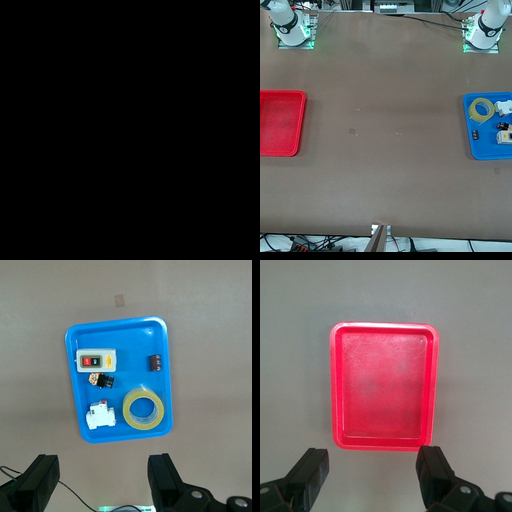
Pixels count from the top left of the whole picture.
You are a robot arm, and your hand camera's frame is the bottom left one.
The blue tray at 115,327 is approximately 26.5 cm in width.
